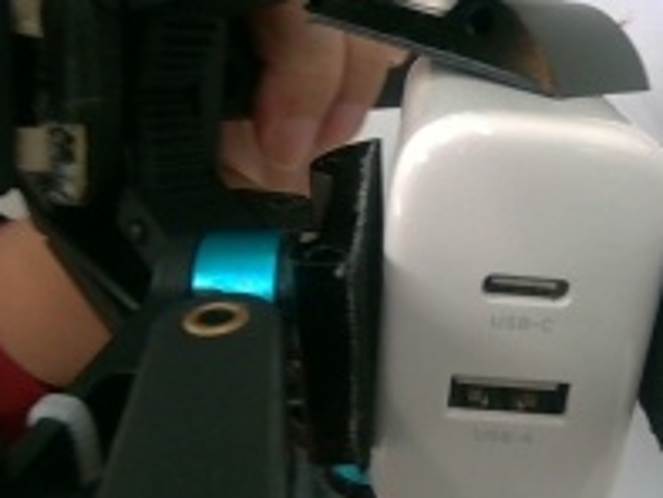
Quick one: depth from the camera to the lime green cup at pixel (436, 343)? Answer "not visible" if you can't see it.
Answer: not visible
